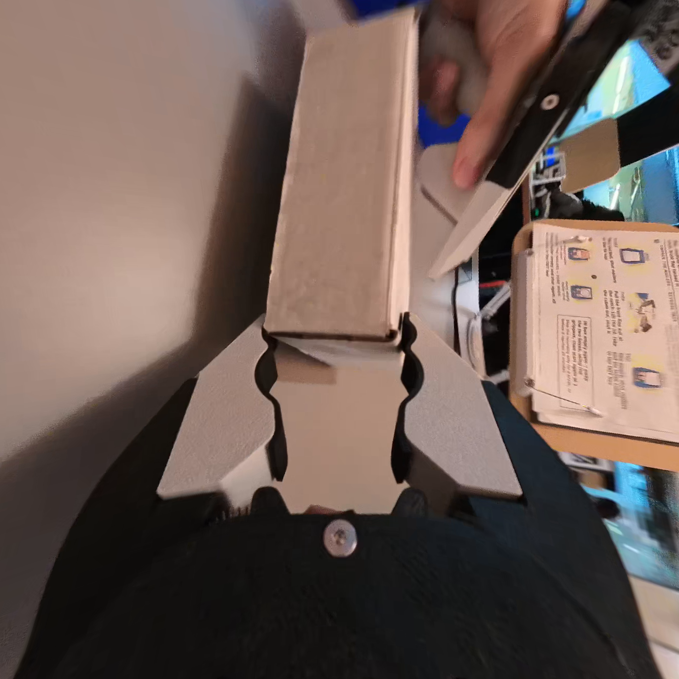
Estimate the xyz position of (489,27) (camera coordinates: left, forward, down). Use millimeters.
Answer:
(-74, 140, -154)

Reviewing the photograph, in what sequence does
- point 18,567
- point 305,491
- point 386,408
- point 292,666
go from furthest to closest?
point 386,408, point 305,491, point 18,567, point 292,666

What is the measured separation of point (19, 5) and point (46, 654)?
170 mm

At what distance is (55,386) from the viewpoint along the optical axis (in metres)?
0.096

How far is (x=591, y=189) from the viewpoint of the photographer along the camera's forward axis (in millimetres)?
4972

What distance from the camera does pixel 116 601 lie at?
43mm

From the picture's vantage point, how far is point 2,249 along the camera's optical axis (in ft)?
0.286

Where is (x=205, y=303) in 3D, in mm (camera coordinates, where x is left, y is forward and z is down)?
(64, 138, -18)

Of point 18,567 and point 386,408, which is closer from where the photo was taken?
point 18,567

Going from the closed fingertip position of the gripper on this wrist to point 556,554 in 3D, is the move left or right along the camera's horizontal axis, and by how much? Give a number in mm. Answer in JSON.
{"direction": "right", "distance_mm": 39}

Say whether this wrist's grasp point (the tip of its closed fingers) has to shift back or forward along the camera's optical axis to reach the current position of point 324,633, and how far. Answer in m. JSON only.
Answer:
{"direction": "back", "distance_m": 0.113}

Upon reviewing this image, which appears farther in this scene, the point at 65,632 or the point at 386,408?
the point at 386,408

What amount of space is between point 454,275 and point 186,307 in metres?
0.457

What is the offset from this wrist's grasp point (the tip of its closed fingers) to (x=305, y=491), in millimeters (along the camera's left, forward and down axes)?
(23, 33, 114)

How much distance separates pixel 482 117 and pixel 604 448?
407 mm

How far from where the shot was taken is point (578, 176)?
153.9cm

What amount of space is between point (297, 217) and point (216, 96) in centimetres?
8.7

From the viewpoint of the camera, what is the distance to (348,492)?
0.223 meters

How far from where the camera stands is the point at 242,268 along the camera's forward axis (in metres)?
0.154

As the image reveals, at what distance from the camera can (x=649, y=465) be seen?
13.35 inches

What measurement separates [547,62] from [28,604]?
0.297 meters

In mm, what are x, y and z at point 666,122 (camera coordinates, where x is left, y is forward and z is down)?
(-1485, 1292, -984)

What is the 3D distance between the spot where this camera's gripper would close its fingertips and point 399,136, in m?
0.082

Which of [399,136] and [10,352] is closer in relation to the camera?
[10,352]

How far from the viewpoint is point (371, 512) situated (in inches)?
9.76

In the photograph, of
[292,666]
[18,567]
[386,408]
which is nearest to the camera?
[292,666]

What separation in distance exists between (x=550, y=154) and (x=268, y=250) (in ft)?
7.165
